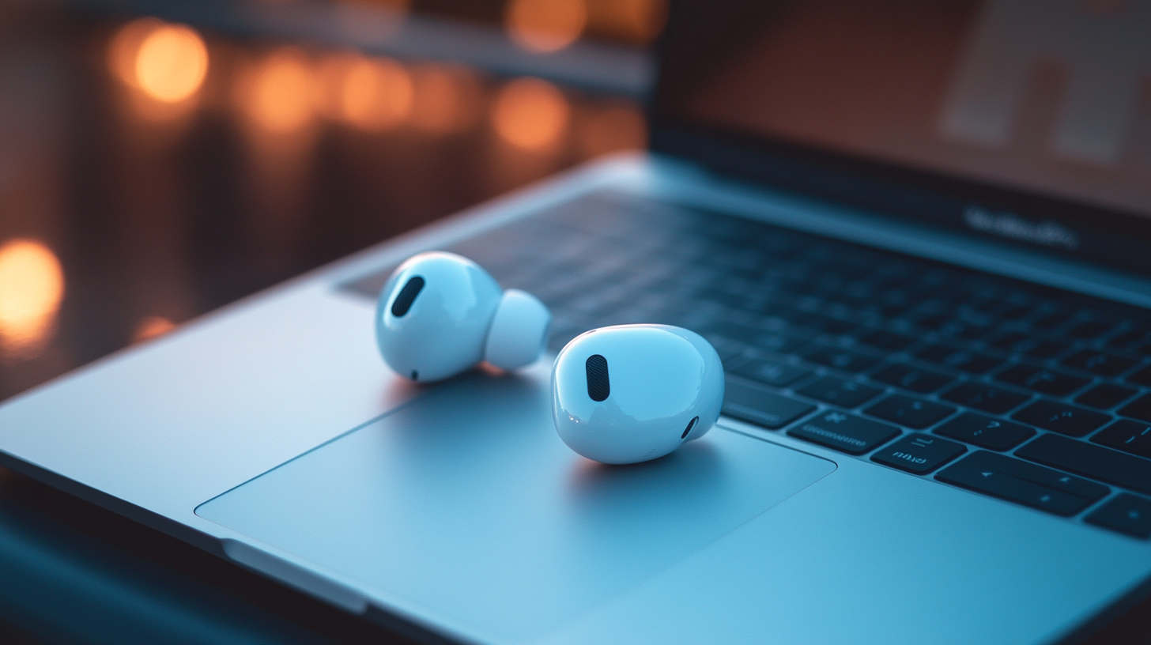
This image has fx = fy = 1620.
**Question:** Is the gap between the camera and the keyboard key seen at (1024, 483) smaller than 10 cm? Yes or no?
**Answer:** No.

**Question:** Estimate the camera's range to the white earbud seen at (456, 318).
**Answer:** It's 25.5 cm away.

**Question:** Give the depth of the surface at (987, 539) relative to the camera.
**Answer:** About 22.1 cm from the camera.

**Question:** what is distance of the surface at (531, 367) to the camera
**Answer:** Estimated at 26.8 cm.

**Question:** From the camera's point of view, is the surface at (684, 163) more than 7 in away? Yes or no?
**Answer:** Yes.

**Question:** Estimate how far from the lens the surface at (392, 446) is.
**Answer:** 24.6 cm.

